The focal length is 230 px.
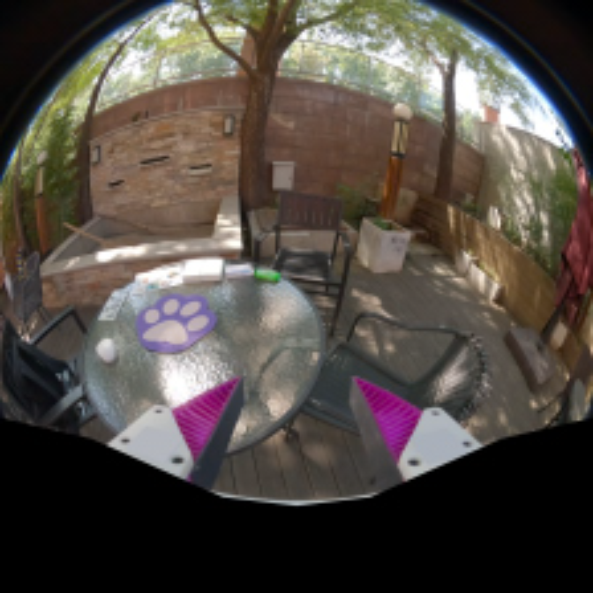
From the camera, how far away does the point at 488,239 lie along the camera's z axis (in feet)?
7.86

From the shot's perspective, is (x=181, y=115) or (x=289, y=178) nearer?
(x=181, y=115)

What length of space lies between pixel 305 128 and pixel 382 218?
6.214 feet

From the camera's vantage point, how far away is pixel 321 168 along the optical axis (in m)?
3.36

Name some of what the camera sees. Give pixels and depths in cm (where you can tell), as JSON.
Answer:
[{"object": "tree", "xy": [260, 107], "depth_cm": 230.1}, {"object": "brick wall", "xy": [173, 146], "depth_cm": 239.1}, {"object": "purple paw-shaped mouse mat", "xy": [178, 321], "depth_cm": 62.7}, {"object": "round glass table", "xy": [252, 345]}, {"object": "white planter", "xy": [387, 244], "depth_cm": 235.4}]

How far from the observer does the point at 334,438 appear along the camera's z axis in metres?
1.05

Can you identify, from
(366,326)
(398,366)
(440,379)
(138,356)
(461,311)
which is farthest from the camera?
(461,311)

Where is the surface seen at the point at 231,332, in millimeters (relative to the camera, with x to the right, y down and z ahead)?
(-181, 101, 622)

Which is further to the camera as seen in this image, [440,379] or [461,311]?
[461,311]

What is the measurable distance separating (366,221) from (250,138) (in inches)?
75.46

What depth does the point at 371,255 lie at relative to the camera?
99.63 inches

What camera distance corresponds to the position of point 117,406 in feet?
1.21

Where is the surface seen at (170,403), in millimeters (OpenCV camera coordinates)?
(-282, 241, 419)

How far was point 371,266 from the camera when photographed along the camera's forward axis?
100.72 inches

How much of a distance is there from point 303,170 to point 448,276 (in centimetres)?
272.1

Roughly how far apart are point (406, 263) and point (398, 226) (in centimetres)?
59.3

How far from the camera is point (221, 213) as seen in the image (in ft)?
7.71

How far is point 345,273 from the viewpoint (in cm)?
138.7
